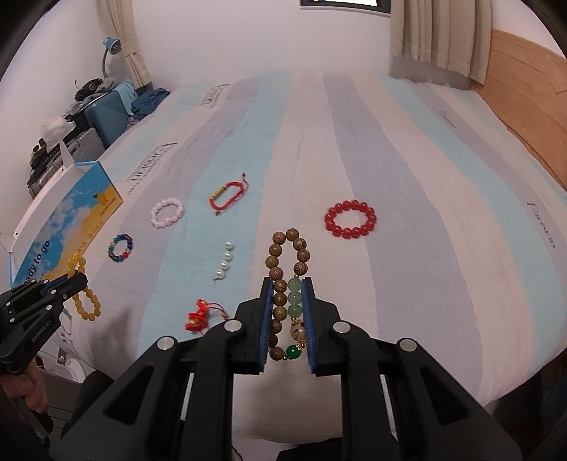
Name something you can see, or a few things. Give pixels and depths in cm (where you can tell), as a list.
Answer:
- wooden bead bracelet (289, 248)
- striped bedsheet (354, 142): 48.1 cm

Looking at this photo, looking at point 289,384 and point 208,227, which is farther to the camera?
point 208,227

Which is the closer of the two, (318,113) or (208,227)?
(208,227)

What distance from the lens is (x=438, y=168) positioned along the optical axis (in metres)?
0.395

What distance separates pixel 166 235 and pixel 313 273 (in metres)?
0.243

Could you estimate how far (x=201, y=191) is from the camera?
15.23 inches

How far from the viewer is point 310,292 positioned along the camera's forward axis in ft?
0.349

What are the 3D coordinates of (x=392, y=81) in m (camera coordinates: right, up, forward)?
(0.528, 0.770, 0.834)

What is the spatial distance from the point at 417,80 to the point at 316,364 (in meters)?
1.440

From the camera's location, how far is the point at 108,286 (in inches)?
10.13

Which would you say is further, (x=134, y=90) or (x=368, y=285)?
(x=134, y=90)

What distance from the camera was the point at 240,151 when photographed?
0.481m

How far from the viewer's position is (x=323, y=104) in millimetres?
680

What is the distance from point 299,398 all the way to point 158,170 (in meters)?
0.566

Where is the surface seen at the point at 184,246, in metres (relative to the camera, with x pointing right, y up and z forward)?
(-0.158, -0.023, 0.303)

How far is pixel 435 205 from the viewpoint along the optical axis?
32.1 cm

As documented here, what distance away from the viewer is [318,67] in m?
0.932

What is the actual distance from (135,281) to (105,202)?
0.227 metres
